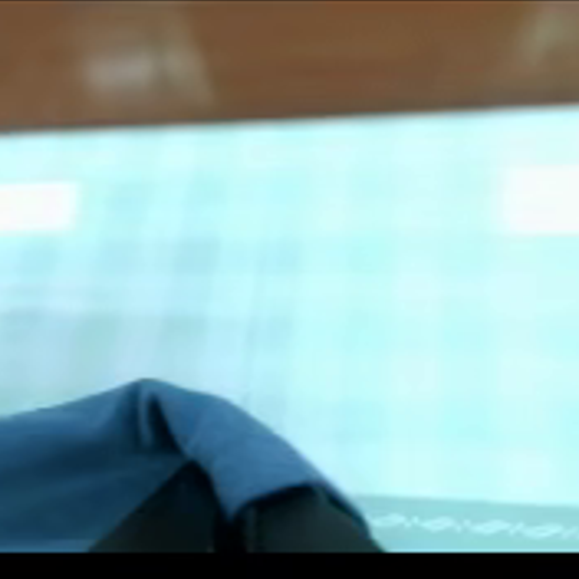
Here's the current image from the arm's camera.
In this image, the depth of pixel (521, 508) is roughly 0.545 m.
Seen from the camera, pixel (554, 330) lies at a depth of 0.614 m.
The real-world distance between pixel (547, 136) and pixel (44, 389) is approximately 0.498 m.
The picture puts pixel (44, 389) at a depth of 0.639 m.
The camera sees pixel (366, 508) at a depth of 0.558 m.
The camera's distance to pixel (258, 376) comes out to 0.621 m.
The distance from the camera to pixel (491, 189) is 0.681 m.
